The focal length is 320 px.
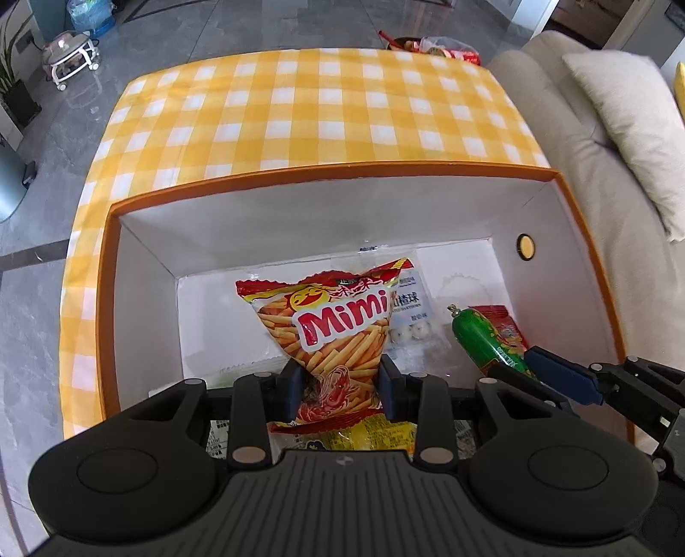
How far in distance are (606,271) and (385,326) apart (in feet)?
1.581

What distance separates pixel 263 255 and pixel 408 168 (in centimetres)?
12.5

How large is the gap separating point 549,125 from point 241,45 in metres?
1.170

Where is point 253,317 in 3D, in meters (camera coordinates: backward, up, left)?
(-0.238, -0.024, 0.069)

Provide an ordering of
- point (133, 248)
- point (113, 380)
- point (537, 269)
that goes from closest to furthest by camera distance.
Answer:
point (113, 380) < point (133, 248) < point (537, 269)

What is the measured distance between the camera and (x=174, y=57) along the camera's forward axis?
0.926 m

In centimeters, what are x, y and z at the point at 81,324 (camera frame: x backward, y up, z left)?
(-21.5, -3.4, 23.6)

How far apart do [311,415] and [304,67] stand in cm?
40.2

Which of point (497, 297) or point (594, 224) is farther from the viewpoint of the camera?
point (594, 224)

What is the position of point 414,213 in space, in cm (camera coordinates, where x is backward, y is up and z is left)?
(-21.7, 5.1, -4.9)

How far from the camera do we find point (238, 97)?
0.315m

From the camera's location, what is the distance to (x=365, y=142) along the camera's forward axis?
12.20 inches

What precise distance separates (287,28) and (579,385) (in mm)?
1550

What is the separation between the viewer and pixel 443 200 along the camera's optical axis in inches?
8.10

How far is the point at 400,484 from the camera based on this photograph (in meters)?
0.052

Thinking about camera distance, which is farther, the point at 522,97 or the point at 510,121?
the point at 522,97

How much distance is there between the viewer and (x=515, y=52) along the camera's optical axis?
519 millimetres

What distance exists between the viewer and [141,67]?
898mm

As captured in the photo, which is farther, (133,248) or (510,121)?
(510,121)

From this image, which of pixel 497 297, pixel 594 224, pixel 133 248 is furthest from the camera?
pixel 594 224

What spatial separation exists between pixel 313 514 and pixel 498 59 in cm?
85.5

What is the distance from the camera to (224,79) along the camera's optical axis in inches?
12.78

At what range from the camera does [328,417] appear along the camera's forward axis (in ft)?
0.439
